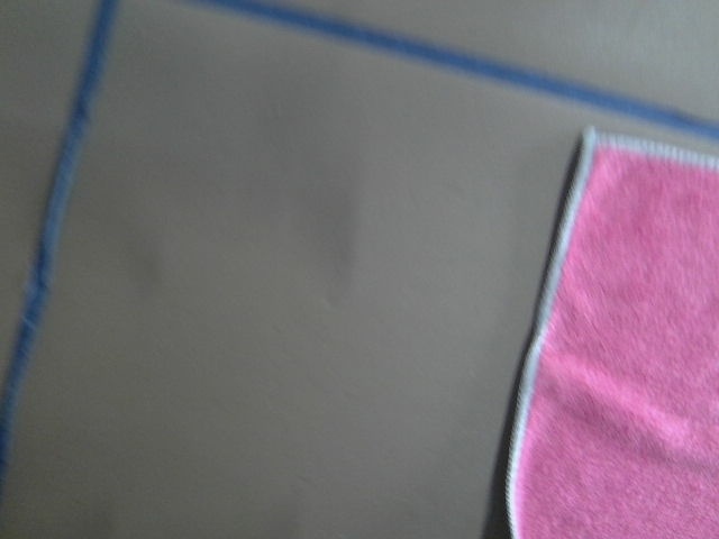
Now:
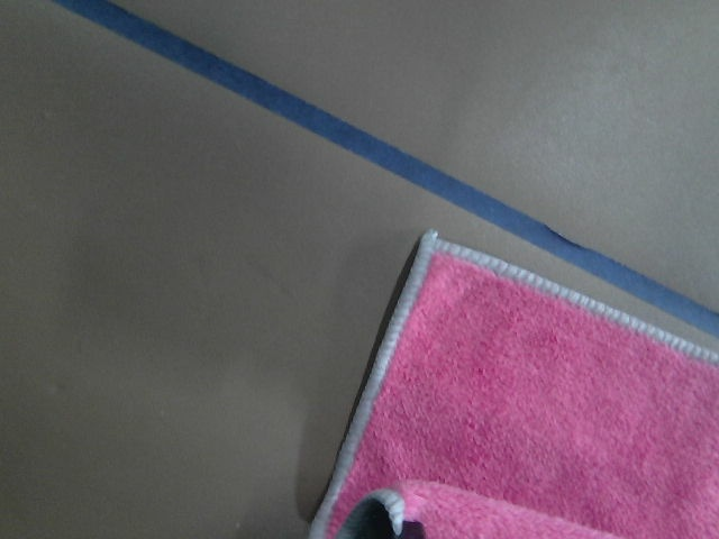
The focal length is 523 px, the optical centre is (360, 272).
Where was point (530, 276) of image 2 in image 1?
[674, 149]
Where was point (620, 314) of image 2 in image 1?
out of view
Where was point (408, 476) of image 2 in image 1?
[593, 315]
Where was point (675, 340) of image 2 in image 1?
out of view
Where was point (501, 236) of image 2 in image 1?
[645, 121]
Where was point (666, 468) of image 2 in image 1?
out of view
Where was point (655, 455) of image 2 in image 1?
out of view
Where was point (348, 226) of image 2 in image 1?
[524, 134]
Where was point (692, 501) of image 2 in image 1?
out of view
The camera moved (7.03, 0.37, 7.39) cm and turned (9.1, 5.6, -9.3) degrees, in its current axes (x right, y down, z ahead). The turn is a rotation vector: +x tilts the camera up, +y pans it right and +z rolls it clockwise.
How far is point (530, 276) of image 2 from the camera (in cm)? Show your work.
In image 1: (674, 149)
Lens distortion: small
Without the rotation = (674, 149) rotated by (-9.1, -5.6, 9.3) degrees = (612, 282)
Shift in x = 612 − 530 = 82 px
Pixels from centre = 612 − 360 = 252 px
Depth = (focal length × move right − pixels from centre × move ahead) / shift = (523 × 7.03 − 252 × 7.39) / 82 = (3676.69 − 1862.28) / 82 = 1814.41 / 82 = 22.1 cm
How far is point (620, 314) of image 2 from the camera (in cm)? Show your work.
In image 1: out of view, so can't triangulate
Depth by eye ≈ 22.8 cm
